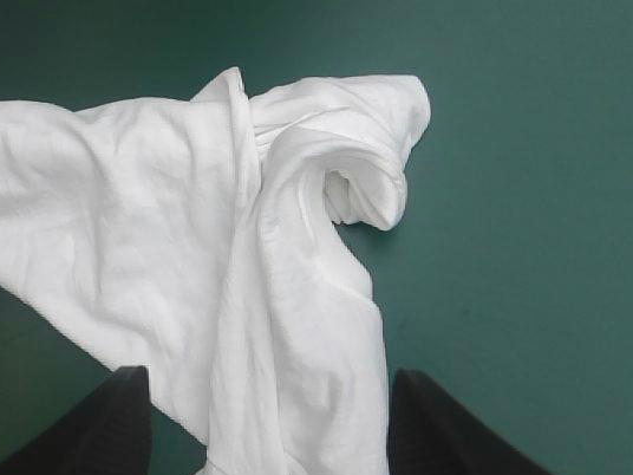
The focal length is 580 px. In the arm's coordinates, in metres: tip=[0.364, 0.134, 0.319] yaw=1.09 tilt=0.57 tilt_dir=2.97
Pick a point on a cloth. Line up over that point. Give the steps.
Cloth: at (163, 227)
Going straight down, the gripper lands at: (337, 380)
Gap right in the image ≈ -0.111 m
Gap up in the image ≈ 0.094 m
Image right, in the arm's axes = (cos(yaw), sin(yaw)) = (cos(1.09), sin(1.09)) = (0.462, 0.887)
Image up, in the arm's axes = (-sin(yaw), cos(yaw)) = (-0.887, 0.462)
Move = gap right × image right + gap up × image up = -0.111 × (0.462, 0.887) + 0.094 × (-0.887, 0.462) = (-0.135, -0.055) m
New position = tip + move = (0.364, 0.134) + (-0.135, -0.055) = (0.229, 0.079) m
Distance to move = √((-0.135)² + (-0.055)²) = 0.146 m
Already lined up (within 0.02 m)? 0.146 ≥ 0.02, so no
